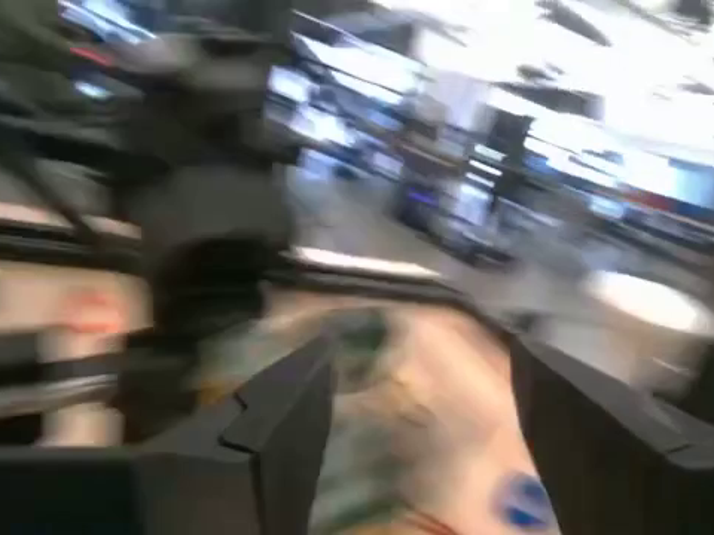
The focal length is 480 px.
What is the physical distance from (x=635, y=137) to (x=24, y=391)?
4.62 metres

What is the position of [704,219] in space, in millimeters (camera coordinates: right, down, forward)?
(2655, -370, 3491)

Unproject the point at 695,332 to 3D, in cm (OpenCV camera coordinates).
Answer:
(27.0, 5.2, 36.5)

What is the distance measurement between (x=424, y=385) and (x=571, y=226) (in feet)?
13.67

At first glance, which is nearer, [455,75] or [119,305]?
[119,305]

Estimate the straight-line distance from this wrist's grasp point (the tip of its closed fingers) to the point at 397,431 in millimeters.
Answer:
331

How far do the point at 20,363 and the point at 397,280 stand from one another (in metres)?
0.60

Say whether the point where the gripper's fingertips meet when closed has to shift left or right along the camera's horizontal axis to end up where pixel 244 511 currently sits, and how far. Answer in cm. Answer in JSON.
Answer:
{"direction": "left", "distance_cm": 3.0}

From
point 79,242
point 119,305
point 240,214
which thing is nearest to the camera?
point 240,214

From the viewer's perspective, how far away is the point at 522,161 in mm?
4213

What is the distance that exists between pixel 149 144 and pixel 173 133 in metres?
0.01

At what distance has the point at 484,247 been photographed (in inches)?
173.11

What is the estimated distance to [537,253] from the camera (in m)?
4.32

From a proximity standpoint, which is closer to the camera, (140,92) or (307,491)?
(307,491)

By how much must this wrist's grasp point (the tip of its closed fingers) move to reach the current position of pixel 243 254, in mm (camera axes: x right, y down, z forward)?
(-67, -25, 105)

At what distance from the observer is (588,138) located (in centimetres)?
404.5

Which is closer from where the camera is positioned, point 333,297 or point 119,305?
point 119,305

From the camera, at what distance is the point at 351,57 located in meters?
4.23

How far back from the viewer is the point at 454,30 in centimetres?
414.7

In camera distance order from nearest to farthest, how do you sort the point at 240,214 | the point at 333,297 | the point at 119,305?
the point at 240,214, the point at 119,305, the point at 333,297

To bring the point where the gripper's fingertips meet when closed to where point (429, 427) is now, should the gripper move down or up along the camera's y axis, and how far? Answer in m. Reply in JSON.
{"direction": "down", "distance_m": 0.126}

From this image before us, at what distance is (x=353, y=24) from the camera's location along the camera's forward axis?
13.894ft

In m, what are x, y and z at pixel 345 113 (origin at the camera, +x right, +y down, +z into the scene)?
(-0.096, -1.383, 4.339)

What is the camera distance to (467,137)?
13.969 feet

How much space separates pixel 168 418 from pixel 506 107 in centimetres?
446.3

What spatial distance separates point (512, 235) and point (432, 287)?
3.83m

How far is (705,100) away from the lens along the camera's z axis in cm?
362.5
